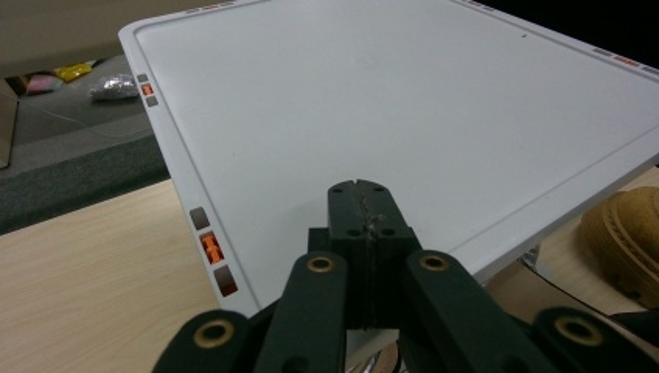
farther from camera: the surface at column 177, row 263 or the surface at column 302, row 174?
The surface at column 177, row 263.
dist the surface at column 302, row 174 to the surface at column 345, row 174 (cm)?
~1.8 cm.
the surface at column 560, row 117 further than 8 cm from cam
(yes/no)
Yes.
